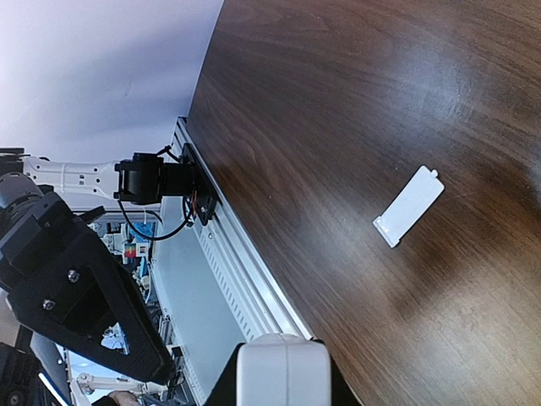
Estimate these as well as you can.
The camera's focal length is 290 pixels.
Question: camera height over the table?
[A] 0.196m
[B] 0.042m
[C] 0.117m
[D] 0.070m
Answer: [A]

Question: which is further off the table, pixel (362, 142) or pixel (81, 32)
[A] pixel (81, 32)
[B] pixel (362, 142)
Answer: [A]

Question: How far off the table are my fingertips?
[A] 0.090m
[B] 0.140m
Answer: [B]

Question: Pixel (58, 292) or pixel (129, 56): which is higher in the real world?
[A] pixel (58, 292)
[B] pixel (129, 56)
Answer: [A]

